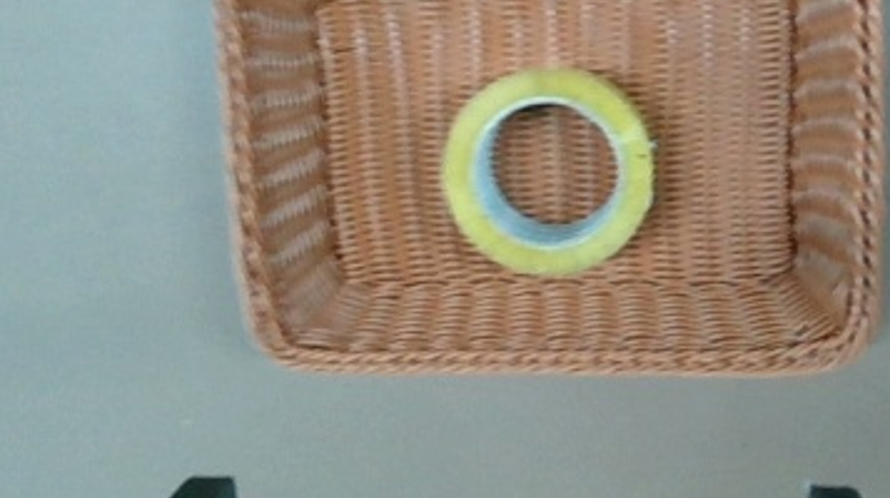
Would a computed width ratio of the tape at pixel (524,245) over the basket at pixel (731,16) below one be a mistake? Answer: no
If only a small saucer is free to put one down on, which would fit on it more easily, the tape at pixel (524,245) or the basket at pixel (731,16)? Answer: the tape
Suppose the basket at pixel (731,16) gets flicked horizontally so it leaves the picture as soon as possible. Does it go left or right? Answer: right
